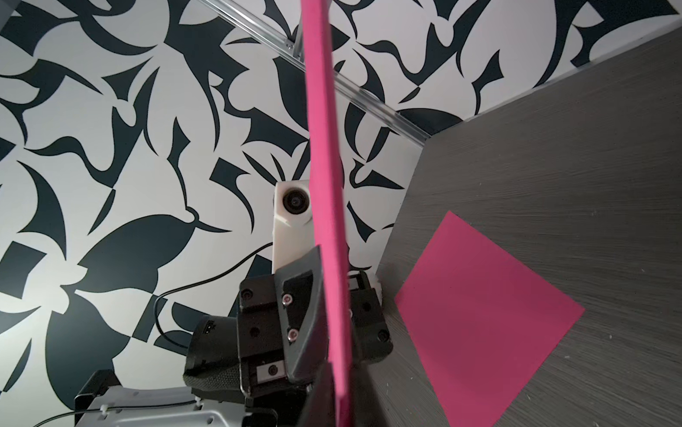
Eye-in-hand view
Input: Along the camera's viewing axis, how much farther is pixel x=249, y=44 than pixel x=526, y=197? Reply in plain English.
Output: The additional distance from the camera to pixel x=249, y=44, beyond pixel x=526, y=197, is 307 millimetres.
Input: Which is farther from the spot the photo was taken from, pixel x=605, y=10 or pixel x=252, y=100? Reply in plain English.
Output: Of pixel x=605, y=10 and pixel x=252, y=100, the one with the larger depth is pixel x=252, y=100.
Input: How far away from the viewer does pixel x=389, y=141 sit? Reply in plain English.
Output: Pixel x=389, y=141 sits 810 millimetres from the camera.
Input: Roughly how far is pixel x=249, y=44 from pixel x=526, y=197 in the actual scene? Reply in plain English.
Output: The distance from pixel x=249, y=44 to pixel x=526, y=197 is 681 millimetres.
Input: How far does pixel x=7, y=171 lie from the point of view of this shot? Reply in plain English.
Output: As far as I can tell, pixel x=7, y=171 is 590 millimetres from the camera.
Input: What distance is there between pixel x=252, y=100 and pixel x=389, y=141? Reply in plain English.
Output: The distance of pixel x=252, y=100 from pixel x=389, y=141 is about 370 millimetres.
